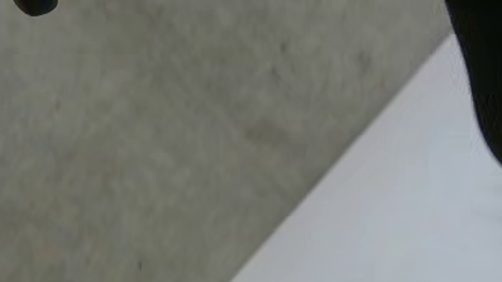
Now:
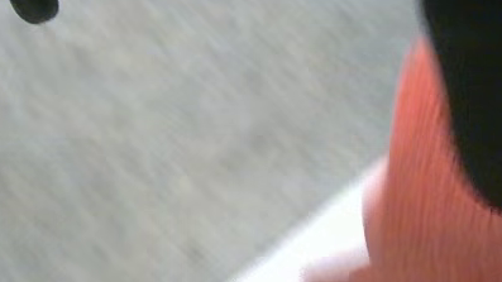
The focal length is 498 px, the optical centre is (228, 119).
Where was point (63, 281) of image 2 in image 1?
[252, 106]
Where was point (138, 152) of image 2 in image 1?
out of view
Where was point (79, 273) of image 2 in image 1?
[263, 97]
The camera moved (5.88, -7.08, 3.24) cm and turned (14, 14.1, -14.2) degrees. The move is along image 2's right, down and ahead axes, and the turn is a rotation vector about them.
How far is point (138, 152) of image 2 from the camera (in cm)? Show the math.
Match in image 1: out of view, so can't triangulate
Depth by eye ≈ 70.1 cm
